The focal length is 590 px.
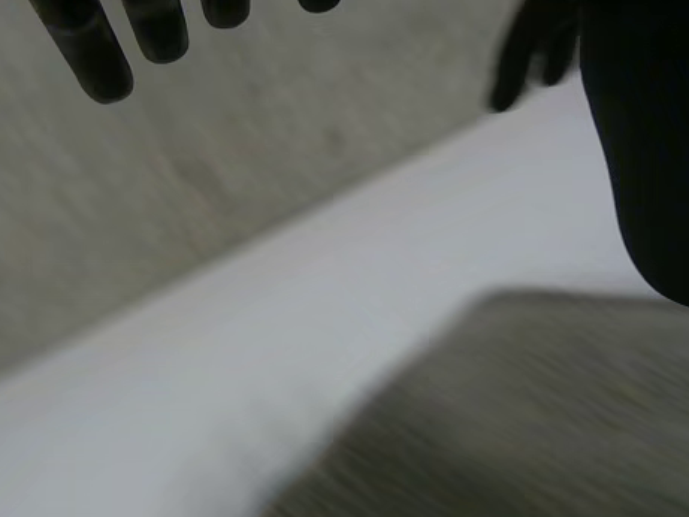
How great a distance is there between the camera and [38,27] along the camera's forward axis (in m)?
0.58

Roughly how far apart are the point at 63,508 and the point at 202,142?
43.5cm

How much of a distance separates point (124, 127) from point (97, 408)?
320 mm

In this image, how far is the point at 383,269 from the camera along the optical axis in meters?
0.49

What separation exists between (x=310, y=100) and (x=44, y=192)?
325 millimetres

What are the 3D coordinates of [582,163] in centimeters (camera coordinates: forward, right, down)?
(53.4, 21.6, -8.7)

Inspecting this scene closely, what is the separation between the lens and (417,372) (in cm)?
33.6

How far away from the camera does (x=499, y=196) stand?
538mm

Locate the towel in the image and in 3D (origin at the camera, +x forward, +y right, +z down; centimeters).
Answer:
[571,452], at (24.5, 9.3, 8.0)

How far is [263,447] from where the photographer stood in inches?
12.84

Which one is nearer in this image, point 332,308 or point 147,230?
point 332,308

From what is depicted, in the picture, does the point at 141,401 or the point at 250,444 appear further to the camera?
the point at 141,401

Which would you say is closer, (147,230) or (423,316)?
(423,316)

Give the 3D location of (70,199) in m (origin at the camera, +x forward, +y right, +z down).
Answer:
(0.620, -0.294, -0.063)

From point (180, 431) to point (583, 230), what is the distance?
0.30 meters

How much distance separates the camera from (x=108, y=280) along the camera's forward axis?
0.65 metres

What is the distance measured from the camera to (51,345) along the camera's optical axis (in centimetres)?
63.5

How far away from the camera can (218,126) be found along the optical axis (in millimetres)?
681
